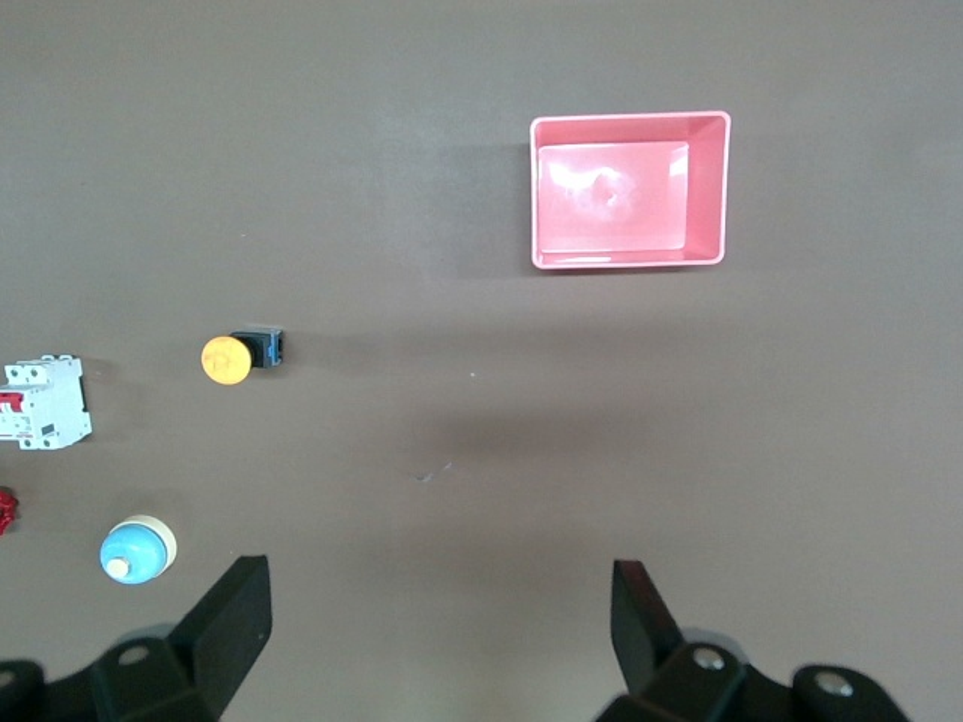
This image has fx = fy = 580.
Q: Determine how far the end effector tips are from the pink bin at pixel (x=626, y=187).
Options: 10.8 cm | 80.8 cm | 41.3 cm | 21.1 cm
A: 41.3 cm
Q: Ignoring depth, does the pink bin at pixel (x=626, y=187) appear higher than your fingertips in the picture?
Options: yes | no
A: yes
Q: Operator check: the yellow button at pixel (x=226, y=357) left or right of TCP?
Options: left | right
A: left
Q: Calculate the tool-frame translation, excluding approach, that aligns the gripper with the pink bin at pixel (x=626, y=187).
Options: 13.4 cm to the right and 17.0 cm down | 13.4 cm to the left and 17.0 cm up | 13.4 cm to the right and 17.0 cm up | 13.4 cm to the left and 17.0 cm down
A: 13.4 cm to the right and 17.0 cm up
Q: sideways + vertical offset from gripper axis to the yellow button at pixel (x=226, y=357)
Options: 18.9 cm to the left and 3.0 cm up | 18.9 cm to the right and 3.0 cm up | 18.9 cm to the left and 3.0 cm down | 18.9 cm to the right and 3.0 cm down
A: 18.9 cm to the left and 3.0 cm up
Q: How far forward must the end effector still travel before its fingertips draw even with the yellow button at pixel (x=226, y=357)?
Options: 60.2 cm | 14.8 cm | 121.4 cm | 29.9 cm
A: 29.9 cm
